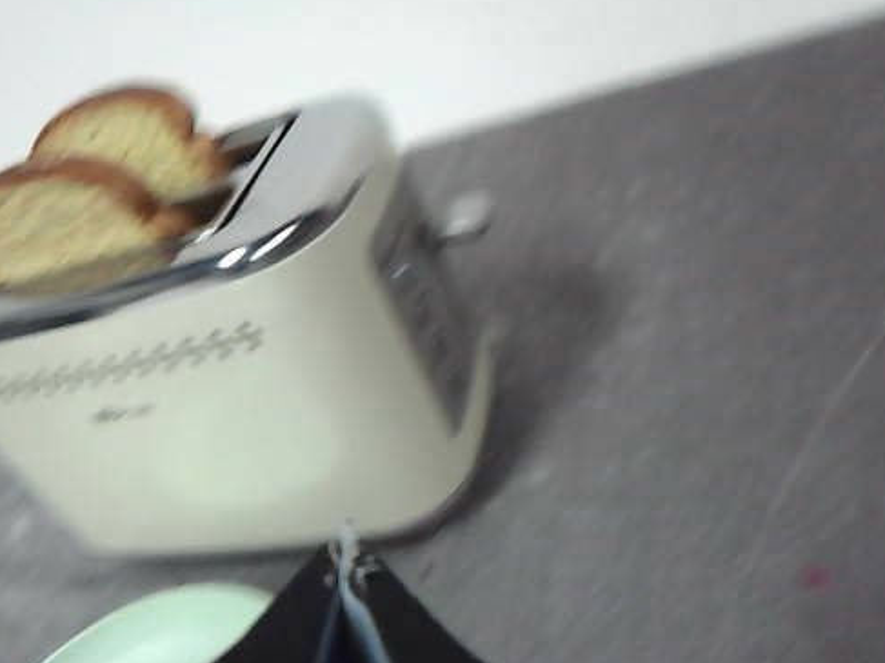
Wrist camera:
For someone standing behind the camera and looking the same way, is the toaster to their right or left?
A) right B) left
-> B
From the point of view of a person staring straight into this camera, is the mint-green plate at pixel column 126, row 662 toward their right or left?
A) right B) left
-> A
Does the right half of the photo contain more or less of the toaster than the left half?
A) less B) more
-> A
